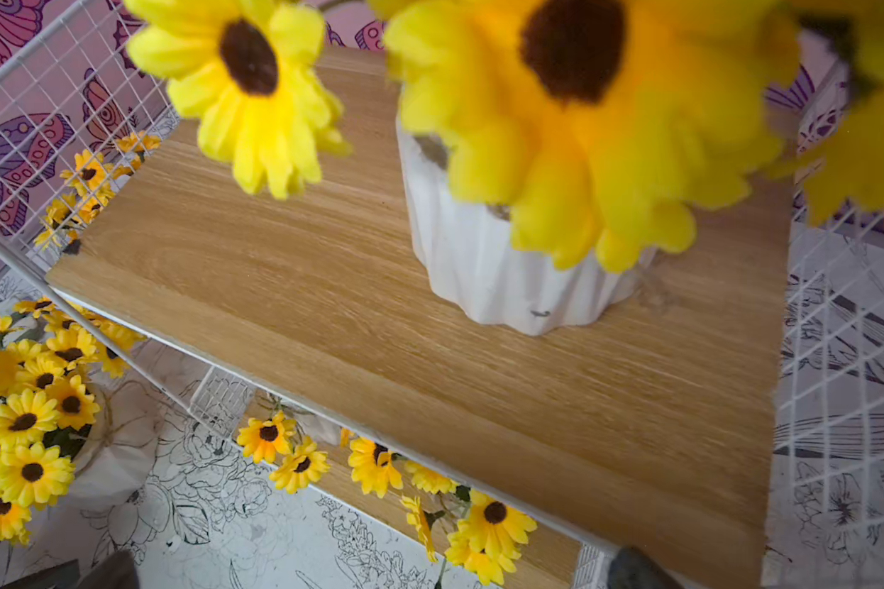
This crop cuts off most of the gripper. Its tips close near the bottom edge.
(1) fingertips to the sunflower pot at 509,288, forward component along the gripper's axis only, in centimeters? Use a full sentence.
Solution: Along the gripper's pointing direction, the sunflower pot at 509,288 lies ahead of the fingertips by 8 cm.
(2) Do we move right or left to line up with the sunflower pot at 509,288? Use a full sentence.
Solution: To reach the sunflower pot at 509,288, the hand has to go right.
